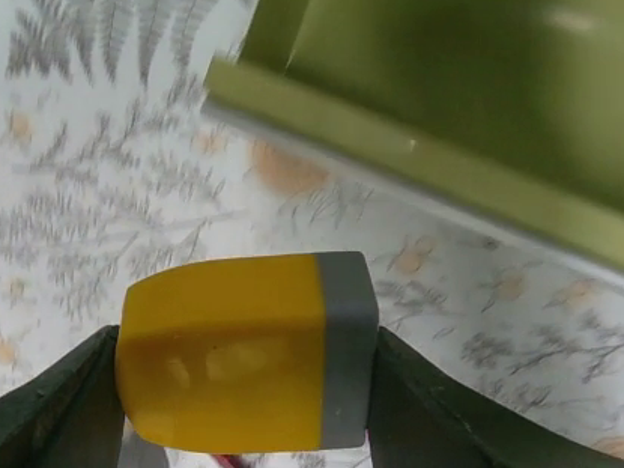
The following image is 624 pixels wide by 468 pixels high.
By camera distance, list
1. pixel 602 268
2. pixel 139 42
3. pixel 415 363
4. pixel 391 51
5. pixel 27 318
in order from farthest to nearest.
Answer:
pixel 27 318, pixel 139 42, pixel 391 51, pixel 602 268, pixel 415 363

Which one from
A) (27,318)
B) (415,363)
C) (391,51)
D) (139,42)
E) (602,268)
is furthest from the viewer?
(27,318)

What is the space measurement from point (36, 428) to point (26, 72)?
30.4 cm

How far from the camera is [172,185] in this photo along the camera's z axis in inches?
13.21

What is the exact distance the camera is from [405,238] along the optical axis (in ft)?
1.047

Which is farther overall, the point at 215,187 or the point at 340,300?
the point at 215,187

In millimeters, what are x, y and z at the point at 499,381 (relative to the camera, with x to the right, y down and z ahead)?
(90, 72, 321)

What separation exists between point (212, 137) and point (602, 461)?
0.275 m

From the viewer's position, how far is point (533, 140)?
0.232 m

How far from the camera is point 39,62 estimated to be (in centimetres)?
33.8

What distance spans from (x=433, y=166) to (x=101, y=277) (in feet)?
0.762

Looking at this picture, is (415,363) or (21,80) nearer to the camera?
(415,363)

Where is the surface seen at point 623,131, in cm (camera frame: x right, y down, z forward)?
(10.1, -3.3, 22.5)

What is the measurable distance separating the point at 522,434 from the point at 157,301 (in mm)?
73

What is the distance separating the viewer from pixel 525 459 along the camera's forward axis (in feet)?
0.246

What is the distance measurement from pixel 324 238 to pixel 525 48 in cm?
13.2

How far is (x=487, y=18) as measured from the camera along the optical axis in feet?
0.769

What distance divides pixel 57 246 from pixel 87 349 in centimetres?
25.2

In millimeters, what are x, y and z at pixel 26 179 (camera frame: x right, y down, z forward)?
(-159, -30, 349)

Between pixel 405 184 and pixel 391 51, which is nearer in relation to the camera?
pixel 405 184

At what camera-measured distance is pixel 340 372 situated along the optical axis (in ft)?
0.416

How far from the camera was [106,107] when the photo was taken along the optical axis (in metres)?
0.336

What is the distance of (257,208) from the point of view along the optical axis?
12.97 inches
